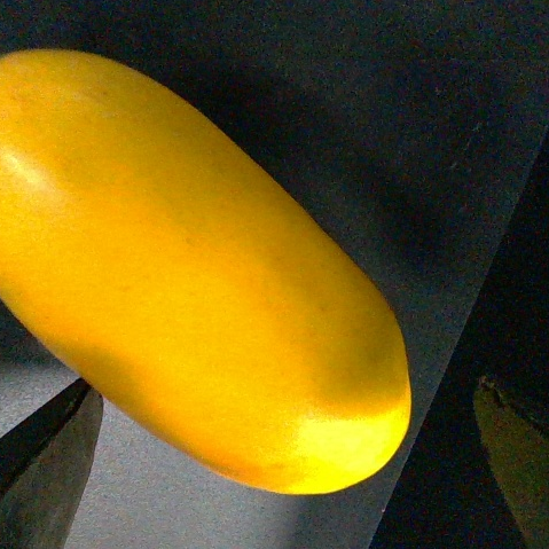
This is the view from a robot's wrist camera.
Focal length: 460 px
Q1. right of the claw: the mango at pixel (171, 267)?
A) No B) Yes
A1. A)

